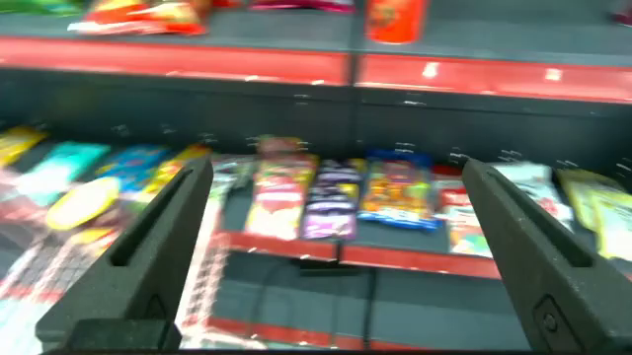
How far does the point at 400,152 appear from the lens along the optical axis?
2.773 ft

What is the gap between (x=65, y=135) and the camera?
0.976m

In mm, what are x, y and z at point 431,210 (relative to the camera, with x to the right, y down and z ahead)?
(249, 60, 703)

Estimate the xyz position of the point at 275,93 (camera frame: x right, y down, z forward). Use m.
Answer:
(-0.104, -0.221, 0.780)

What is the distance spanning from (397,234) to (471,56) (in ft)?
1.359

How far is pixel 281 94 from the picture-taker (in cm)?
78.1

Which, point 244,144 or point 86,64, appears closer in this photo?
point 86,64

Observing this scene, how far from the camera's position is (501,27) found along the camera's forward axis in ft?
1.469

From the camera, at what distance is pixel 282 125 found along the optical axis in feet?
2.786

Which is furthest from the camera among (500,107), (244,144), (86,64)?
(244,144)

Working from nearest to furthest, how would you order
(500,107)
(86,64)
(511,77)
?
(511,77) < (86,64) < (500,107)

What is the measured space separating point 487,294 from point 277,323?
67.2 cm

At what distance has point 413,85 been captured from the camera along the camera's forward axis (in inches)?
15.38

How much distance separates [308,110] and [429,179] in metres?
0.343

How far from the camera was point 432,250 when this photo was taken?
664 millimetres

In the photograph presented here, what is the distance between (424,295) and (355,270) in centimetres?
22.7

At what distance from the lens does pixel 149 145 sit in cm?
91.6

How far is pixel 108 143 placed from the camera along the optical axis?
93.6 centimetres

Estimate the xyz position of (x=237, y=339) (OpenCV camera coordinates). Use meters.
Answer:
(-0.236, 0.461, 0.937)

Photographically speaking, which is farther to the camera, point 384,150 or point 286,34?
point 384,150

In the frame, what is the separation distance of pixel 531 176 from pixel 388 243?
1.296 feet

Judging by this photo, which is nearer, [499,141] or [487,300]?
[499,141]

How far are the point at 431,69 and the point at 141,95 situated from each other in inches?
30.01
